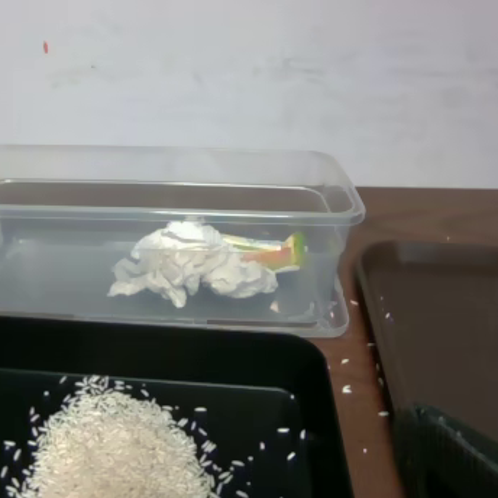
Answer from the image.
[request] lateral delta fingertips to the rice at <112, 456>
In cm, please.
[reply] Left by 4.3 centimetres
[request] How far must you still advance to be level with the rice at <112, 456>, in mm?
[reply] About 121 millimetres
